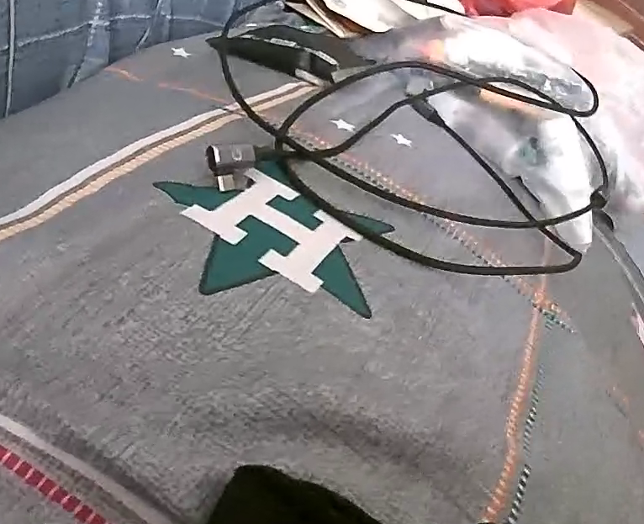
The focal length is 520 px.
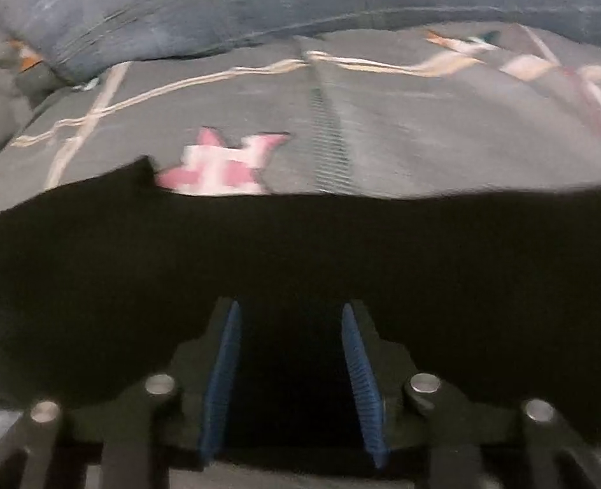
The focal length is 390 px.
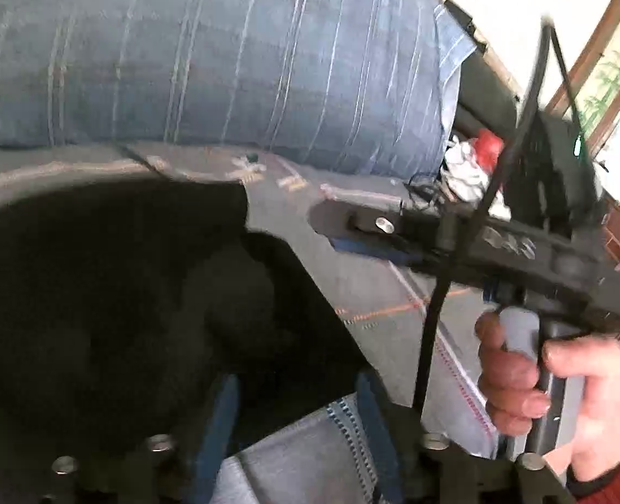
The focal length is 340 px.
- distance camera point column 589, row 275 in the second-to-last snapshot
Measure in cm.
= 12.5
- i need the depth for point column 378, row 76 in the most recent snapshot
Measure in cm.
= 57.0
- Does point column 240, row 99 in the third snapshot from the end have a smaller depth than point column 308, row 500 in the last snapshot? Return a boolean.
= False
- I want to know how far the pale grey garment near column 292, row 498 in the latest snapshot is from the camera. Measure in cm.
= 15.3
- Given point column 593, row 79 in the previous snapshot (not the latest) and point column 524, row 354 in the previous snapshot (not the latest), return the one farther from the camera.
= point column 593, row 79 in the previous snapshot (not the latest)
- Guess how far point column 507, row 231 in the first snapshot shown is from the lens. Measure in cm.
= 26.6
